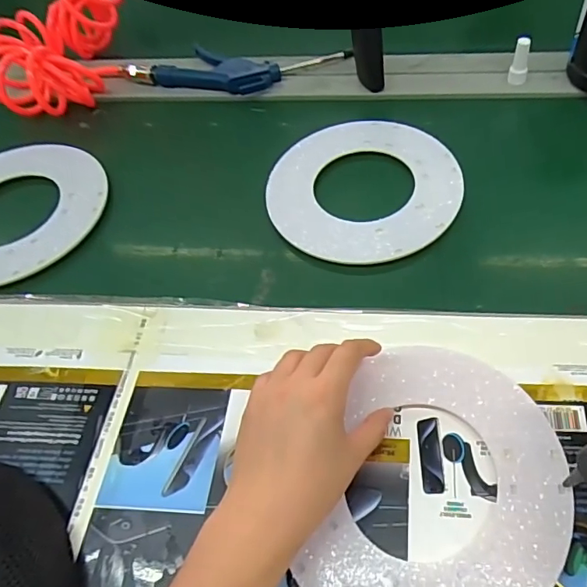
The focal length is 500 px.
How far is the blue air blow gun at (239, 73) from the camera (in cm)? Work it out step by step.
Opposite edges: (125, 70), (353, 53)
Real span ≈ 28.1 cm
Span in the image = √((353 − 125)² + (70 − 53)²) = 229 px
Depth = focal length × real span ÷ span in the image = 500 × 28.1 ÷ 229 = 61.4 cm
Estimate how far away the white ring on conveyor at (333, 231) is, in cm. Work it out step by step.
Opposite edges: (265, 189), (464, 189)
Real span ≈ 20.1 cm
Span in the image = 464 − 265 = 199 px
Depth = focal length × real span ÷ span in the image = 500 × 20.1 ÷ 199 = 50.5 cm
